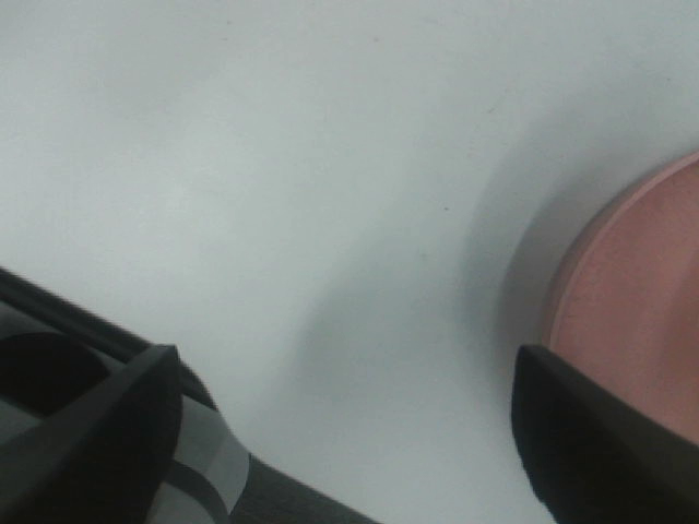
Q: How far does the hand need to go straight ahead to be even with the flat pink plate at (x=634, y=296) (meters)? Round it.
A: About 0.12 m.
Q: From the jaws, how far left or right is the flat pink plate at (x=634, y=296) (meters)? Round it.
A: Right 0.13 m.
